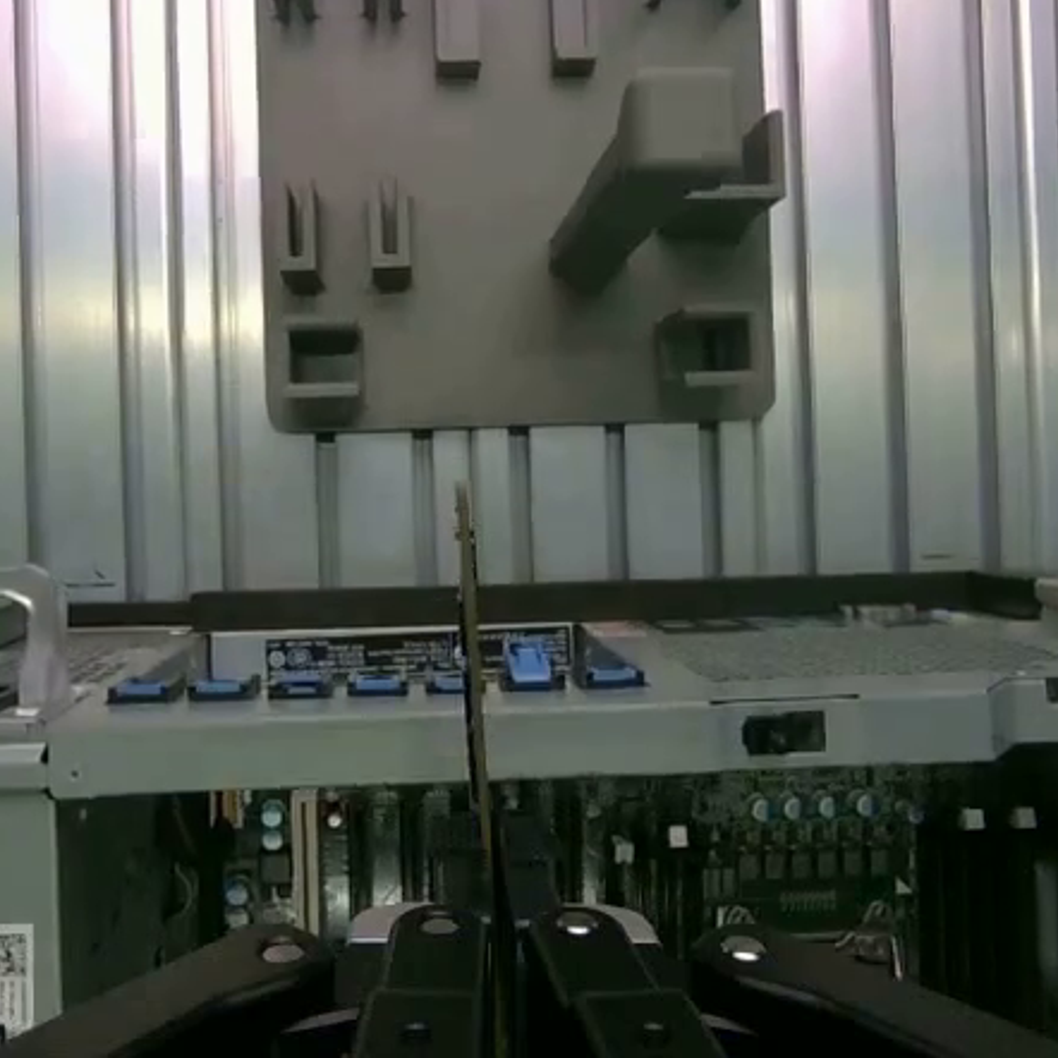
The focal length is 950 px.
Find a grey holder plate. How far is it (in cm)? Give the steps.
Location: (441, 125)
Edge pixels: (261, 171), (781, 158)
Apparent size = √((781 - 261)² + (171 - 158)²) = 520 px
Real size ≈ 20.2 cm
Distance from the camera = focal length · real size / apparent size = 950 · 20.2 / 520 = 36.9 cm
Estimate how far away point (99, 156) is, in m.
0.390
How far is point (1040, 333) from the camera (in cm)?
39.6
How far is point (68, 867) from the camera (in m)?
0.231
